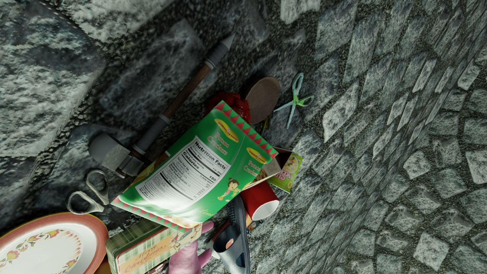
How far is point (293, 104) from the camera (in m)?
0.910
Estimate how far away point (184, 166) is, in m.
0.583
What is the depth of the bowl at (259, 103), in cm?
77.7
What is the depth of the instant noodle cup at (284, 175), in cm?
99.2
